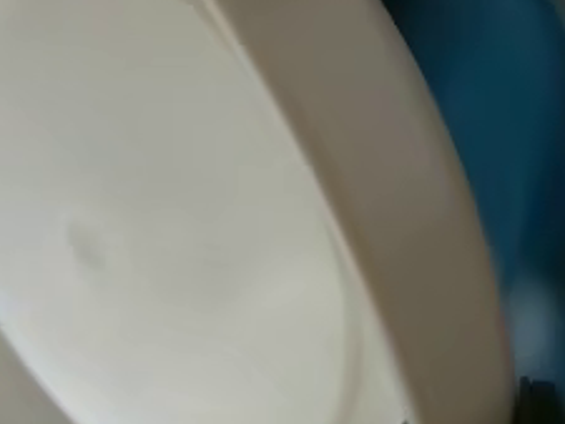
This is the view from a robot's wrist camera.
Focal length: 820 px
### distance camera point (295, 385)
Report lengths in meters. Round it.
0.13 m

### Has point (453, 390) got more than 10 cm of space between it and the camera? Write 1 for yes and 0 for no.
0

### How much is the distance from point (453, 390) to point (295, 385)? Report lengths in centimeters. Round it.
6 cm

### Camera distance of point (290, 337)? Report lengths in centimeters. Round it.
13 cm

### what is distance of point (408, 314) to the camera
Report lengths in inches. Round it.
3 in

